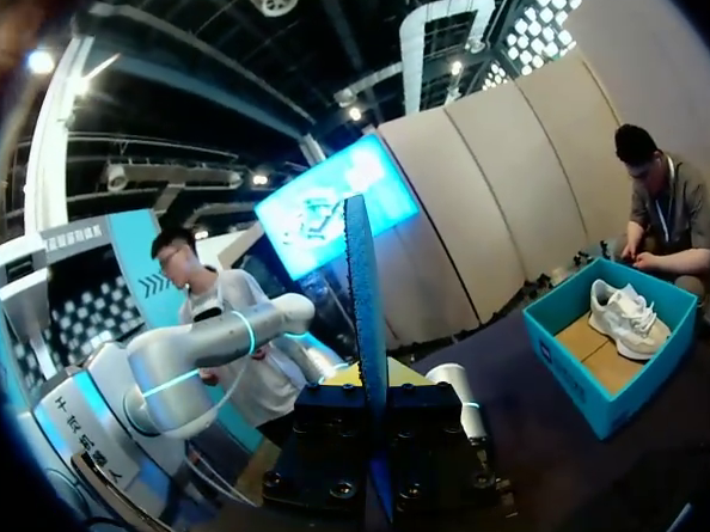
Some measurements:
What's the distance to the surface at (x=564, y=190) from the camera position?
5.3 ft
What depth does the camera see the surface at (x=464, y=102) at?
5.4 ft
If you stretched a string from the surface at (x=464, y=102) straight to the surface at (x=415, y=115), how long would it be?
1.6 ft
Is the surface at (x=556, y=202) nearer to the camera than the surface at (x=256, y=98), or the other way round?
The surface at (x=556, y=202)
